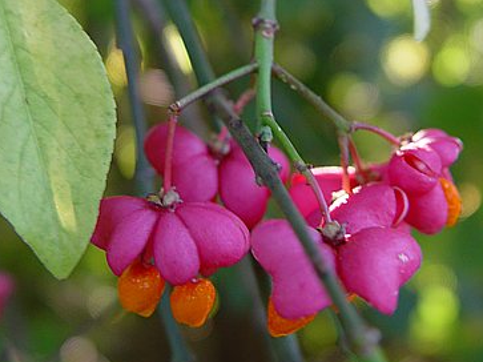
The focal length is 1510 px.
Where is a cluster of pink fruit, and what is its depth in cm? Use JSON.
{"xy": [225, 228], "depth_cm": 15.4}
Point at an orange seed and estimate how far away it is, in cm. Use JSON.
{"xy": [140, 288], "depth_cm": 15.7}
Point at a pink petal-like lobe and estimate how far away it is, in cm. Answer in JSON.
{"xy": [290, 269], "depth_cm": 14.6}
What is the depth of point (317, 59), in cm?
32.5
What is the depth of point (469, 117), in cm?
29.9
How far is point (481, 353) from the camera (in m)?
0.32
